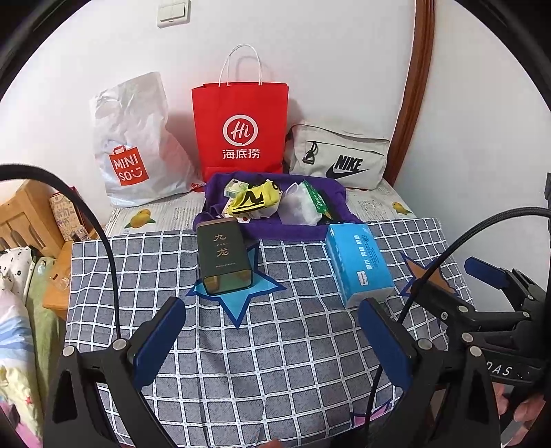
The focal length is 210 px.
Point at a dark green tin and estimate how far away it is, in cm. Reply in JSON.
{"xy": [223, 258], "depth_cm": 32.6}
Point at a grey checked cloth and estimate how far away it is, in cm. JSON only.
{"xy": [276, 361], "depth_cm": 27.6}
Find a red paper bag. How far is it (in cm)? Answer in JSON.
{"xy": [240, 126], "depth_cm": 45.8}
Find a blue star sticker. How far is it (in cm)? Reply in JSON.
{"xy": [237, 296], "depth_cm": 35.1}
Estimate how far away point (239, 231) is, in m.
0.369
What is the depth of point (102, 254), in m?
0.360
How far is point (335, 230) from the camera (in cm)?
39.6
